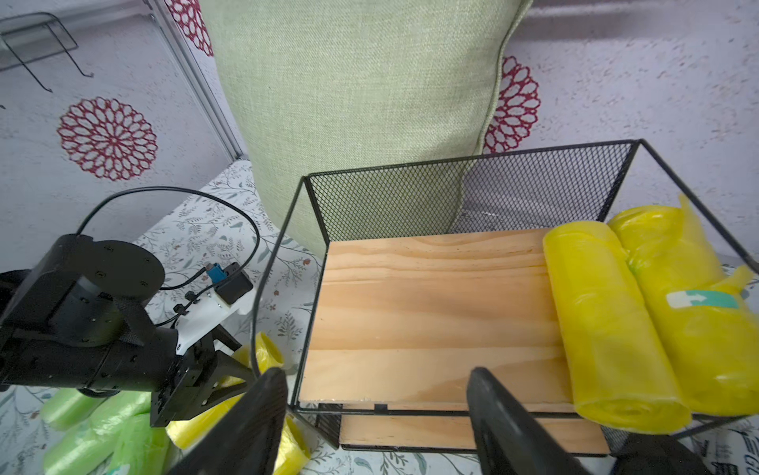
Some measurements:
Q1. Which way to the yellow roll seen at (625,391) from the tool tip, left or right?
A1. right

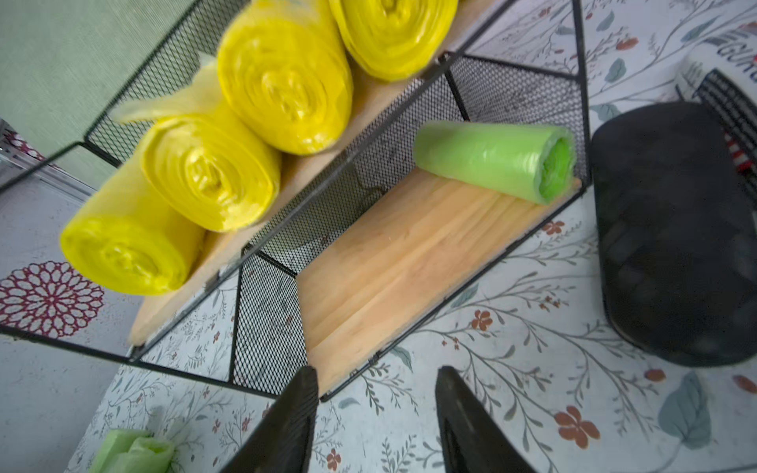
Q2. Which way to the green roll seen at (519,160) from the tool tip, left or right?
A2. right

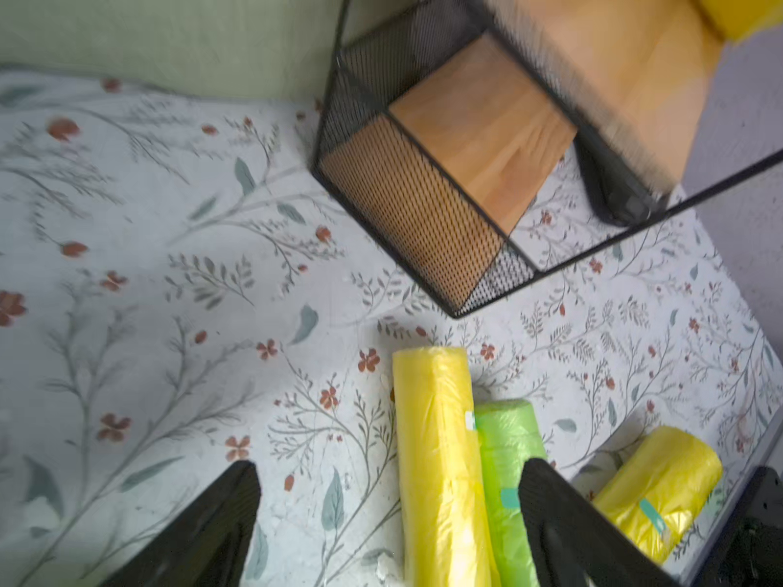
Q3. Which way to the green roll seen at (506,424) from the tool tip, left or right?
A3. right

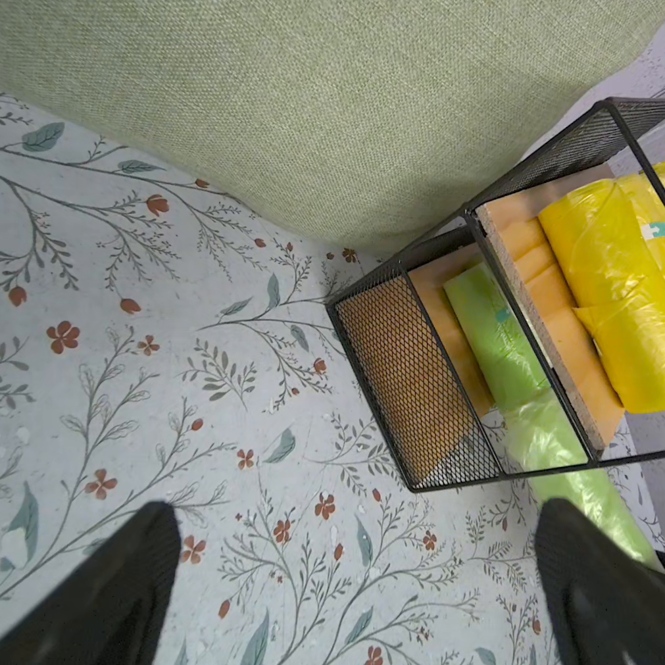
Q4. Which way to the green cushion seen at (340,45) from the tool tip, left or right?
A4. left

